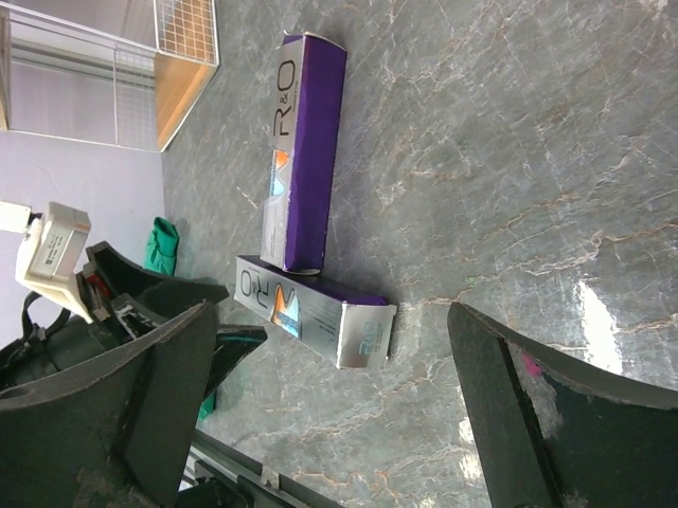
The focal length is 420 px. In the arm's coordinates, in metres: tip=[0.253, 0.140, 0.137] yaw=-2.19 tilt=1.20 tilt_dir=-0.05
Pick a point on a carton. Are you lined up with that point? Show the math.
Carton: pixel (344, 323)
Going straight down, the gripper lands at: (520, 298)
Gap right in the image ≈ -0.105 m
Gap up in the image ≈ -0.020 m
Image right, in the arm's axes = (cos(yaw), sin(yaw)) = (cos(-2.19), sin(-2.19)) = (-0.580, -0.814)
Image up, in the arm's axes = (-sin(yaw), cos(yaw)) = (0.814, -0.580)
Move = gap right * image right + gap up * image up = -0.105 * (-0.580, -0.814) + (-0.020) * (0.814, -0.580) = (0.045, 0.097) m
Target = tip + move = (0.253, 0.140) + (0.045, 0.097) = (0.298, 0.237) m
Length of the move = sqrt(0.045^2 + 0.097^2) = 0.107 m
Lined up (within 0.02 m)? 0.107 >= 0.02, so no
